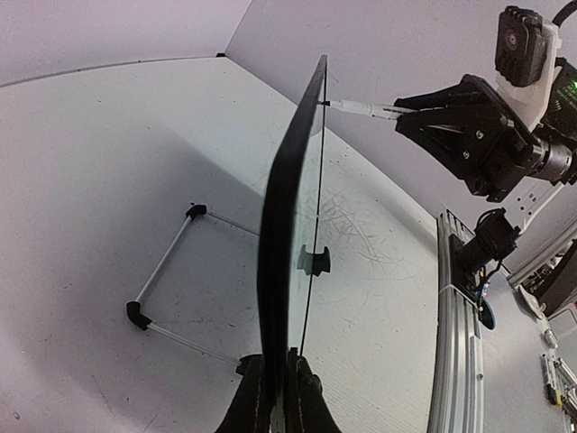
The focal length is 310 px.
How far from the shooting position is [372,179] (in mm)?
659

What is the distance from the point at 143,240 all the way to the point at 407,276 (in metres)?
0.396

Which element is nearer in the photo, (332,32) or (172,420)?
(172,420)

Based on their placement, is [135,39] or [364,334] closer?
[364,334]

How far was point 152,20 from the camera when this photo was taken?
1.627 ft

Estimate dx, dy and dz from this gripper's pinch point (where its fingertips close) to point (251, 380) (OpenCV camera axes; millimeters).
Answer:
(-8, -6, -20)

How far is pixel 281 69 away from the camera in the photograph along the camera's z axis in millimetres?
760

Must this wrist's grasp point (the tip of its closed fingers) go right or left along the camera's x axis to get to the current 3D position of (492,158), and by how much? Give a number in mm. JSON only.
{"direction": "right", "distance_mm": 165}

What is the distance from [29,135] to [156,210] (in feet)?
0.625

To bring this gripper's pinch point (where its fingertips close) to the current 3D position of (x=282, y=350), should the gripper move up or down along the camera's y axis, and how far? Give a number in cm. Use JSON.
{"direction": "up", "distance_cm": 1.8}

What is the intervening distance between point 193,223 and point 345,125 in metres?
0.537

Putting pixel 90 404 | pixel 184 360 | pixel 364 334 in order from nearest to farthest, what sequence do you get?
pixel 90 404 < pixel 184 360 < pixel 364 334

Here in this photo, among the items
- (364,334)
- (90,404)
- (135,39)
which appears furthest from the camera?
(135,39)

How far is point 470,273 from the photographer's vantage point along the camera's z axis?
55.4cm

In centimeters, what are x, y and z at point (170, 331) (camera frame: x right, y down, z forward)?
(-9.0, 9.9, 22.8)

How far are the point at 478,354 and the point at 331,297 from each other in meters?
0.292

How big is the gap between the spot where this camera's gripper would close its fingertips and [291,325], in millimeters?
209

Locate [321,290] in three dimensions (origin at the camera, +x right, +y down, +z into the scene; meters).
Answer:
(0.048, 0.093, 0.349)

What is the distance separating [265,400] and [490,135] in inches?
8.76

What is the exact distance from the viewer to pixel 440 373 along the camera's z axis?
336 millimetres

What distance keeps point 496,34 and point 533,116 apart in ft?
1.838

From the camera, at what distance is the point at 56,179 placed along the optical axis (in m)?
0.259

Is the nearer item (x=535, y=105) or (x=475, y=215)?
(x=535, y=105)

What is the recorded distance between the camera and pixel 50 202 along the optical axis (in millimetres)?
239

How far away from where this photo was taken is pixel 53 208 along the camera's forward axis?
0.779 feet

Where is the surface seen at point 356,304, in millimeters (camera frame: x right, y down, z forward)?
(94, 116, 362)

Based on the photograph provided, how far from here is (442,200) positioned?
0.719 m
